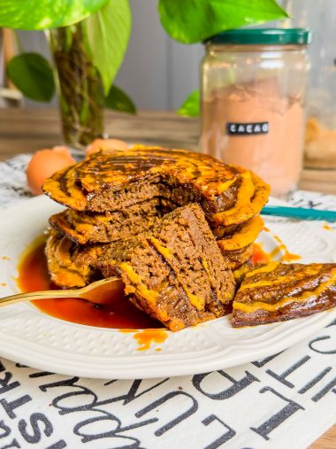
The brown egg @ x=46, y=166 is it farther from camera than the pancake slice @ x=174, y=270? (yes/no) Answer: Yes.
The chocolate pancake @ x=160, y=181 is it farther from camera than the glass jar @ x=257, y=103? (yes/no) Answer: No.
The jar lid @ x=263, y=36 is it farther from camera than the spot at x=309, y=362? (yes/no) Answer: Yes.
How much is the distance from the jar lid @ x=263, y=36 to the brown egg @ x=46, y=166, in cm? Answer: About 18.4 cm.
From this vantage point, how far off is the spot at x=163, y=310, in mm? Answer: About 436 mm.
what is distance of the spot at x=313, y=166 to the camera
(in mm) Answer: About 721 mm.
